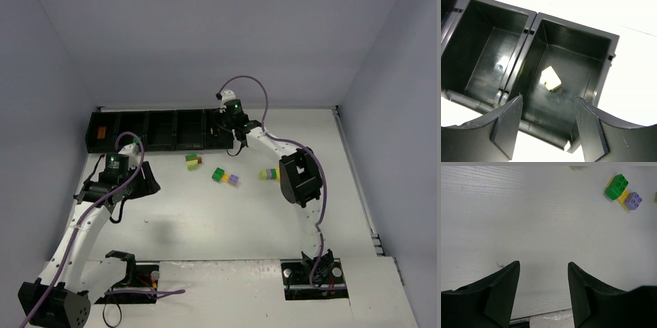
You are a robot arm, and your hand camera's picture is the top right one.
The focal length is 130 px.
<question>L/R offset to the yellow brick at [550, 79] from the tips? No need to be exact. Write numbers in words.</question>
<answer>Right: four millimetres.</answer>
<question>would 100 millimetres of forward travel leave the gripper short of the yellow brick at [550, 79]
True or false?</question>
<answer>False.</answer>
